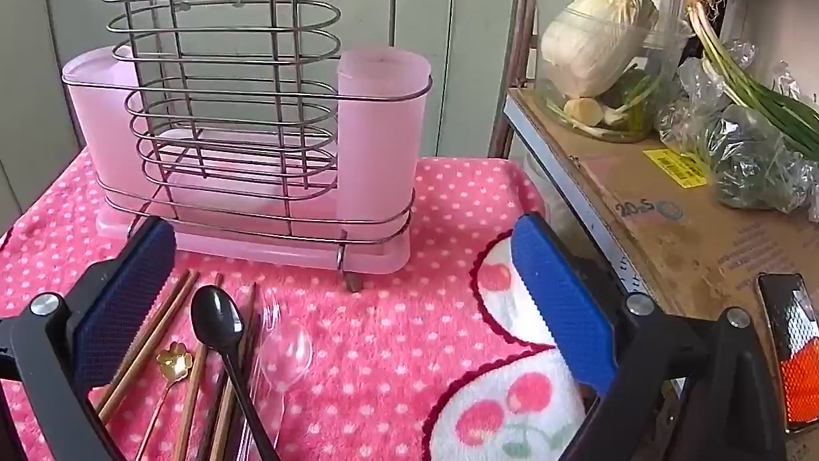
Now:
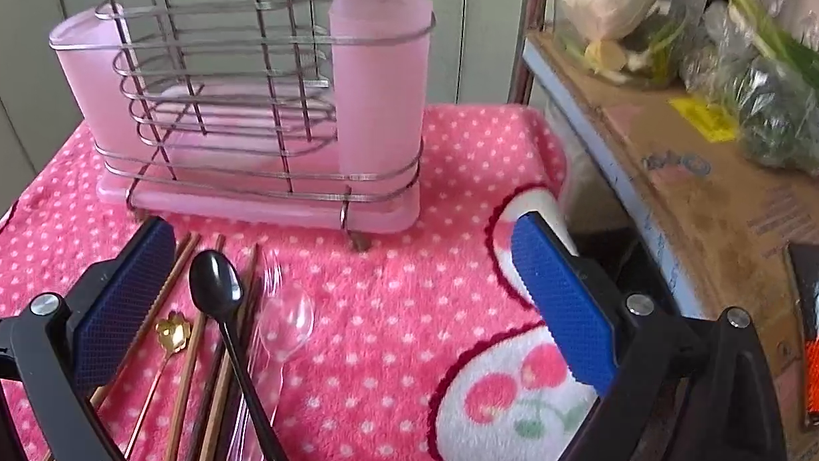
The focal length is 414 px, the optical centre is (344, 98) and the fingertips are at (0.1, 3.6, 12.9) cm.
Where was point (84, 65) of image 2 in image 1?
[96, 102]
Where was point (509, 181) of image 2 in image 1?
[492, 228]
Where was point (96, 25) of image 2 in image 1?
[111, 65]
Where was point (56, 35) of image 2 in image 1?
[68, 70]
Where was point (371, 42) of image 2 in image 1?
[374, 99]
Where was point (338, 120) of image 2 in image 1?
[339, 169]
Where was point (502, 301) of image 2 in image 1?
[487, 336]
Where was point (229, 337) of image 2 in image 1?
[231, 366]
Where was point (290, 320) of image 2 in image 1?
[289, 353]
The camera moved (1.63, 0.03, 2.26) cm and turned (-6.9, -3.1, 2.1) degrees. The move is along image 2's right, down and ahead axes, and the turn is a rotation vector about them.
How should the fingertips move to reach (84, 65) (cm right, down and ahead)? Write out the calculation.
In image 1: (96, 102)
Lens distortion: too large to triangulate
Depth ≈ 25.3 cm
Right of the camera ≈ -18.6 cm
Down from the camera ≈ -2.4 cm
Offset = (right, down, depth) − fingertips = (-18.6, -2.4, 25.3) − (0.1, 3.6, 12.9) = (-18.7, -6.0, 12.4) cm
Would the fingertips close on that exact spot? no
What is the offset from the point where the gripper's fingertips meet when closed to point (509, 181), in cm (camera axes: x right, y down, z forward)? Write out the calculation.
In image 1: (492, 228)
Lens distortion: too large to triangulate
Depth ≈ 31.8 cm
Right of the camera ≈ 13.6 cm
Down from the camera ≈ 6.8 cm
Offset = (right, down, depth) − fingertips = (13.6, 6.8, 31.8) − (0.1, 3.6, 12.9) = (13.5, 3.2, 18.9) cm
Would the fingertips close on that exact spot? no
